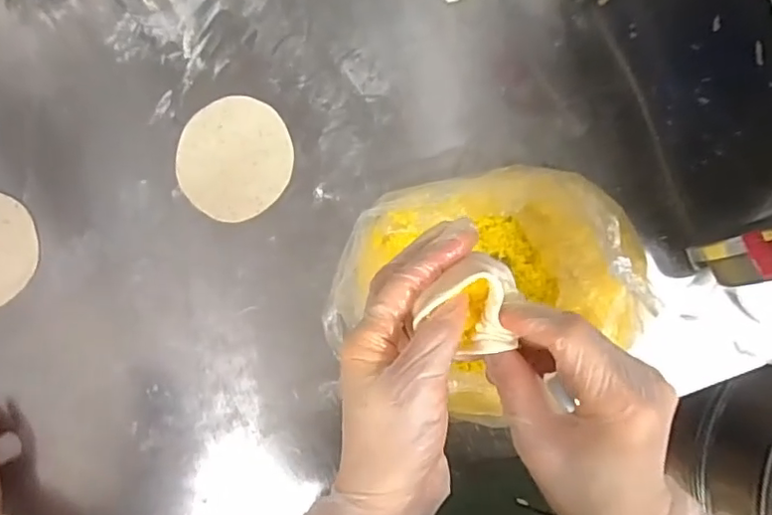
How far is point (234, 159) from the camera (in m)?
0.59
